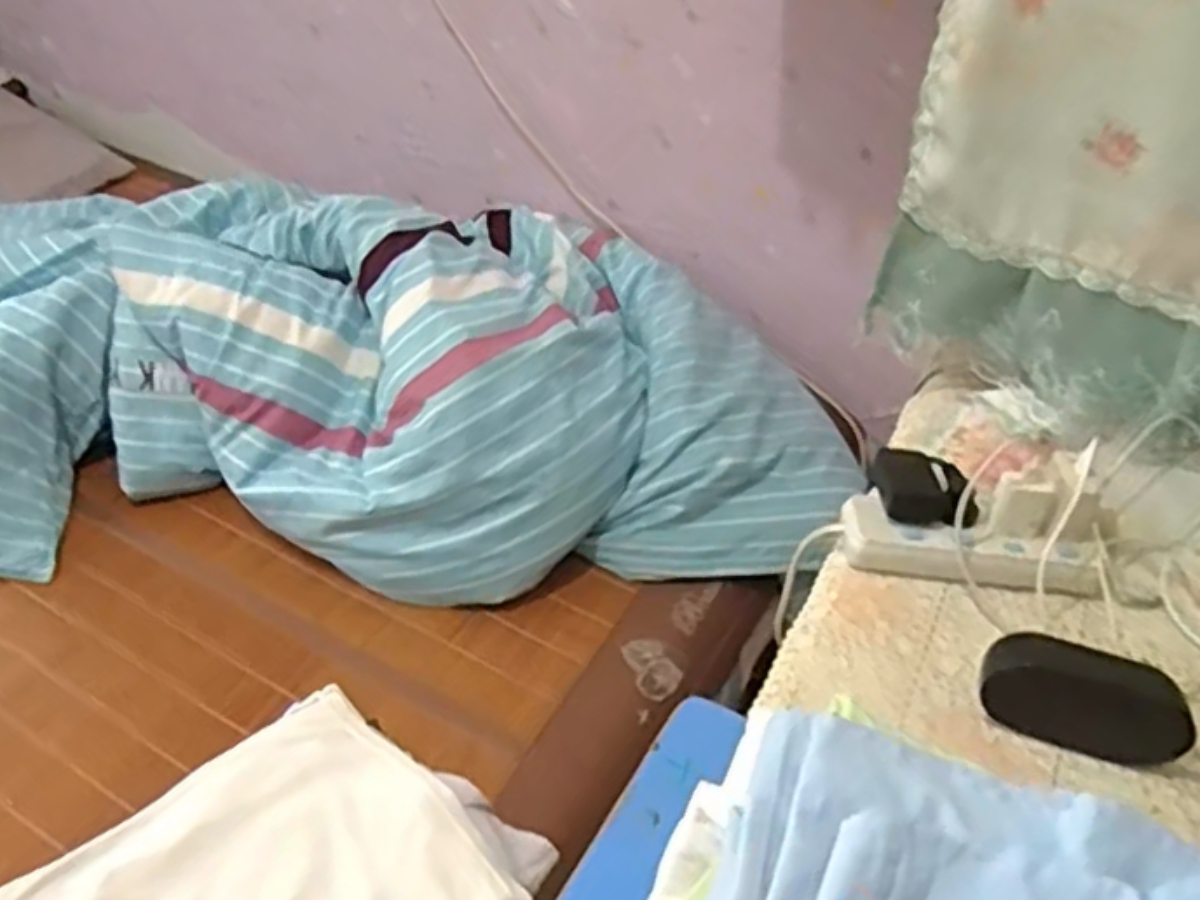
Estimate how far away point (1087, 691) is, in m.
0.694
